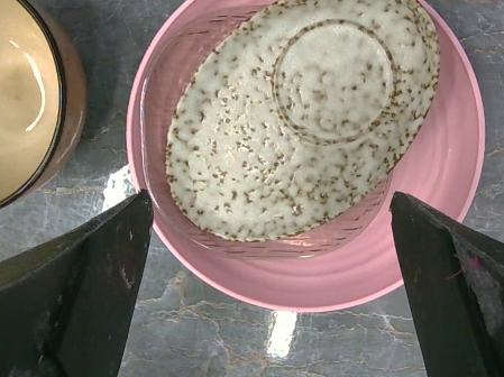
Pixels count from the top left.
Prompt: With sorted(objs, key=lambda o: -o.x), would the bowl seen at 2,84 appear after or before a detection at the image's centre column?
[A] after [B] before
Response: A

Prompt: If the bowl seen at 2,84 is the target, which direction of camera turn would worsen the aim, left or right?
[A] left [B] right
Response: B

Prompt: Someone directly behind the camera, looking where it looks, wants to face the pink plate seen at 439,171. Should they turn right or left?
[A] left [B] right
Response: B

